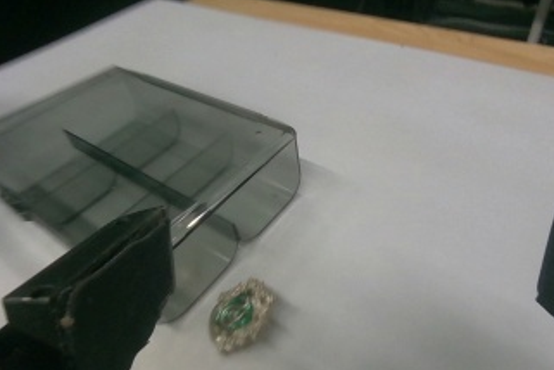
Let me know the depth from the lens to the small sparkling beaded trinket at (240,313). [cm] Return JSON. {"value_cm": 18.4}
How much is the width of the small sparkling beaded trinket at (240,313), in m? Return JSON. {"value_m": 0.035}
